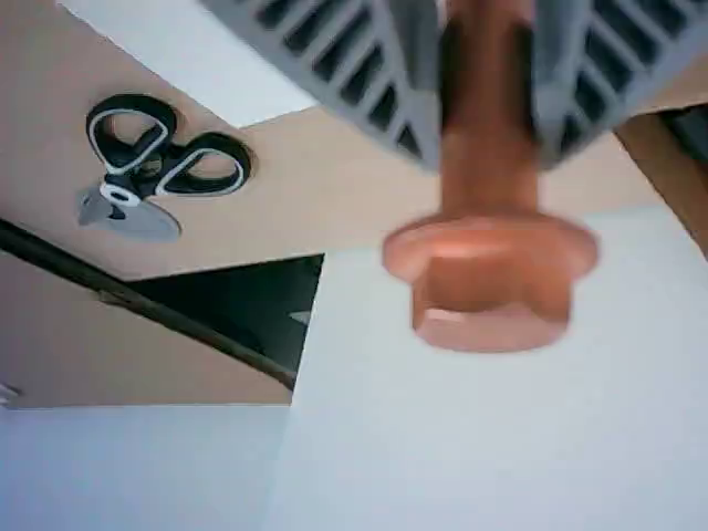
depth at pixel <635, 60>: 7 cm.
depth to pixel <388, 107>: 9 cm.
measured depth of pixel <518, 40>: 9 cm.
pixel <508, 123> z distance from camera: 8 cm.
